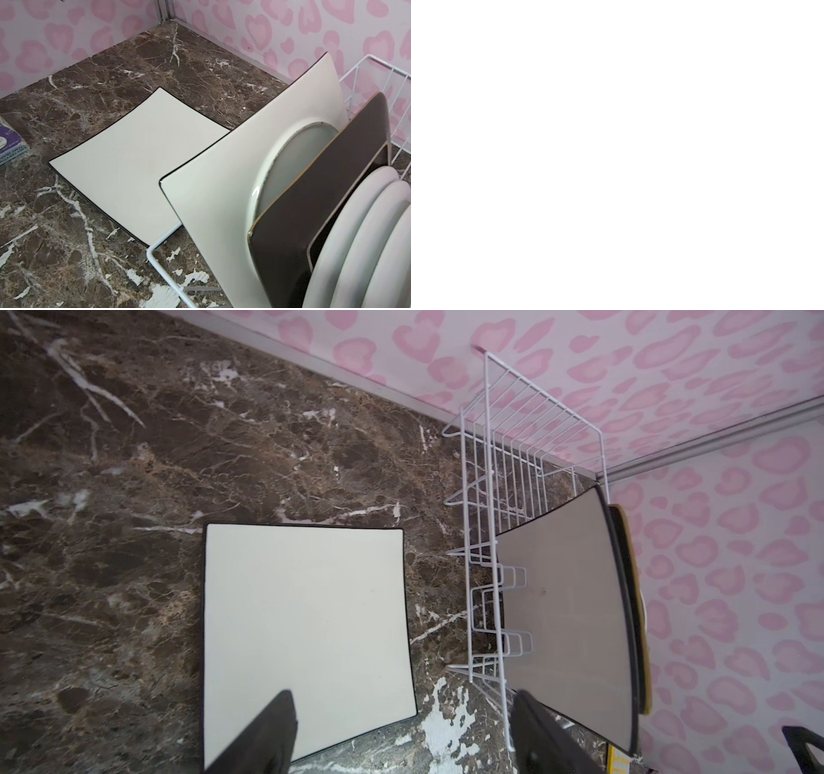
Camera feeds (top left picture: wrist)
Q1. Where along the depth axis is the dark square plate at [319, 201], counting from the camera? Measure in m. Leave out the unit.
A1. 0.199

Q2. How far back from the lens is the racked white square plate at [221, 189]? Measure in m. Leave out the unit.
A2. 0.217

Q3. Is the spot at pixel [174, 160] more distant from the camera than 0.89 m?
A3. no

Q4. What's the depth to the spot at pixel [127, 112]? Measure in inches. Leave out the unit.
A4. 22.9

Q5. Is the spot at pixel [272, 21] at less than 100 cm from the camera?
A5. yes

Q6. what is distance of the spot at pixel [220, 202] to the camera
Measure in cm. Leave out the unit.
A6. 21.8

